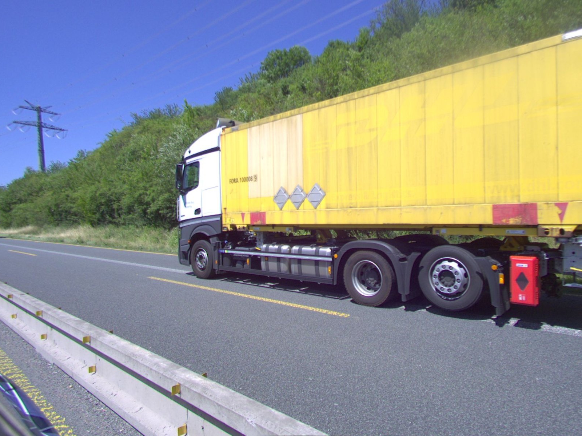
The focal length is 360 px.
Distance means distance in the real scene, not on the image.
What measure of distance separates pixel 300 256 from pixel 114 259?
37.0 ft

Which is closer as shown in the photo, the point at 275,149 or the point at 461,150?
the point at 461,150

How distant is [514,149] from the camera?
4441 millimetres

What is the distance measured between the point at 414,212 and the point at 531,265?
64.0 inches

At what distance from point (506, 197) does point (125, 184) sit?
3087cm

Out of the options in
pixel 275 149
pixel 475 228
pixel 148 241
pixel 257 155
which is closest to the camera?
pixel 475 228

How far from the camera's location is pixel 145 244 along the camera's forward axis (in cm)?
2349

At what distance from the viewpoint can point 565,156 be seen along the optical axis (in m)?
4.10

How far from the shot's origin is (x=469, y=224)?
494 centimetres

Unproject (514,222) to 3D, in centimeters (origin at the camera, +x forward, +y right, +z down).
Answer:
(452, 286, 5)

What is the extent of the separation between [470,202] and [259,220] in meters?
4.28

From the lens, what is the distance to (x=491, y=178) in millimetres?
4641

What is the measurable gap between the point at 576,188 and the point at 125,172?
1257 inches

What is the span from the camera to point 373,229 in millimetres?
6661

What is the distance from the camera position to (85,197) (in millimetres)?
33521

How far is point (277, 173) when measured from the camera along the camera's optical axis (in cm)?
734

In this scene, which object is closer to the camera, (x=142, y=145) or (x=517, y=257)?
(x=517, y=257)

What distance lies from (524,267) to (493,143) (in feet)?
5.20

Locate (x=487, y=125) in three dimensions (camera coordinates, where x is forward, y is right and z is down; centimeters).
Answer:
(463, 257, -118)

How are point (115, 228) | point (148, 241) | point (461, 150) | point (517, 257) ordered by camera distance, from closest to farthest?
point (517, 257) < point (461, 150) < point (148, 241) < point (115, 228)

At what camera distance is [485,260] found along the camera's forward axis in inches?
188

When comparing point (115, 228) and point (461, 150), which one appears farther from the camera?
point (115, 228)

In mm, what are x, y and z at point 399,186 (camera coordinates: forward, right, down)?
(5532, 1681, -473)
